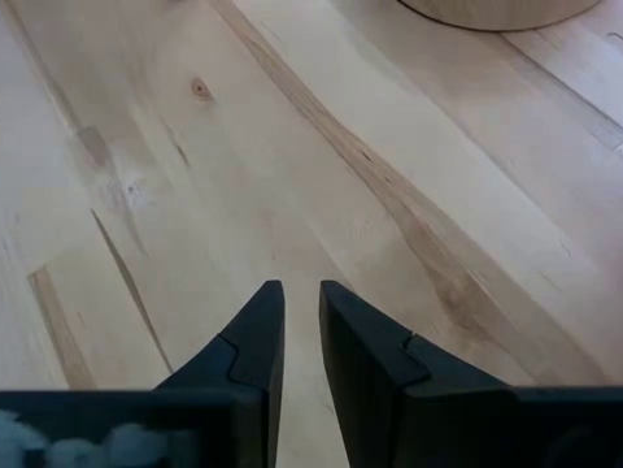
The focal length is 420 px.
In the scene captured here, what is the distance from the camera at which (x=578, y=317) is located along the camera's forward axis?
17.9 cm

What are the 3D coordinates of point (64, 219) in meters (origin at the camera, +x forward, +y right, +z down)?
(0.209, -0.129, -0.008)

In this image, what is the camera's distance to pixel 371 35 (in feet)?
0.77

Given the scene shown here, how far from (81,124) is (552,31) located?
0.26 metres

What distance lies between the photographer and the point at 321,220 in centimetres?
20.0

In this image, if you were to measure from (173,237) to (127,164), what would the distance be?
0.171 feet

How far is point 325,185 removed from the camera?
206 mm

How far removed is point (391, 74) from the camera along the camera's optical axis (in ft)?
0.74

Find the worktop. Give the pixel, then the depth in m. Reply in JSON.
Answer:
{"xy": [51, 195], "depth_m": 0.214}

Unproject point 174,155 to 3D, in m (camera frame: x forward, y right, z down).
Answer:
(0.217, -0.073, -0.042)

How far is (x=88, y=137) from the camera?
225 mm

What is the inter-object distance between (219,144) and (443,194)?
113 mm

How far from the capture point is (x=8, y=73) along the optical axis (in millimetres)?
246

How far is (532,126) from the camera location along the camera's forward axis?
21.0cm

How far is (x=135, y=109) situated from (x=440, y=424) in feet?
0.75

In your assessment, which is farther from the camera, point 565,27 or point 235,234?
point 565,27

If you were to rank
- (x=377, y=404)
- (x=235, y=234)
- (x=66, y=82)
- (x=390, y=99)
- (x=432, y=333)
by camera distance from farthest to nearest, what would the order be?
(x=66, y=82)
(x=390, y=99)
(x=235, y=234)
(x=432, y=333)
(x=377, y=404)

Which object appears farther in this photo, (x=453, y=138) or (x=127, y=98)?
(x=127, y=98)
